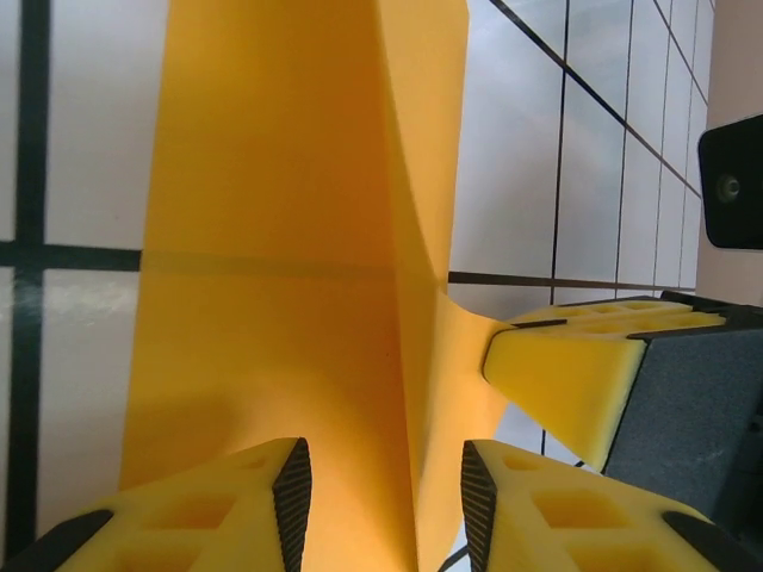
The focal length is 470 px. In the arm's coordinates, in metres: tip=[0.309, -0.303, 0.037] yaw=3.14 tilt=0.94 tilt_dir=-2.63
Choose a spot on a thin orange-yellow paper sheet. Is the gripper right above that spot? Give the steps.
Thin orange-yellow paper sheet: at (298, 315)
Where the gripper would land: (297, 429)
Gap right in the picture ≈ 0.000 m
Gap up in the picture ≈ 0.027 m
Picture right, in the arm's axes = (cos(yaw), sin(yaw)) = (cos(3.14), sin(3.14)) = (-1.000, 0.002)
Picture up, in the arm's axes = (-sin(yaw), cos(yaw)) = (-0.002, -1.000)
Move = gap right · picture right + gap up · picture up = 0.000 · (-1.000, 0.002) + 0.027 · (-0.002, -1.000) = (0.000, -0.027) m
New position = tip + move = (0.309, -0.303) + (0.000, -0.027) = (0.309, -0.330) m
Distance to move = √(0.000² + (-0.027)²) = 0.027 m
Lined up (within 0.02 m)? 0.027 ≥ 0.02, so no
